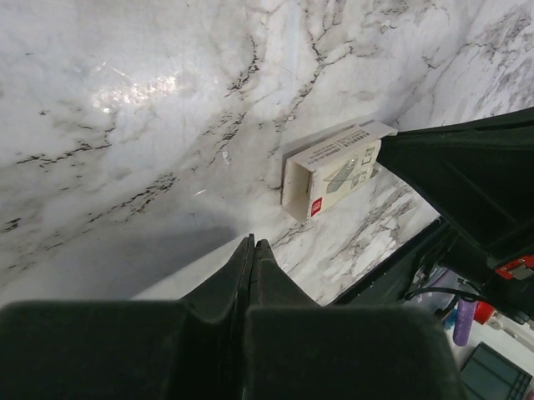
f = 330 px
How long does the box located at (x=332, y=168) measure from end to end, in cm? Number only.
6.0

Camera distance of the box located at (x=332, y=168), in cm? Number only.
15.1

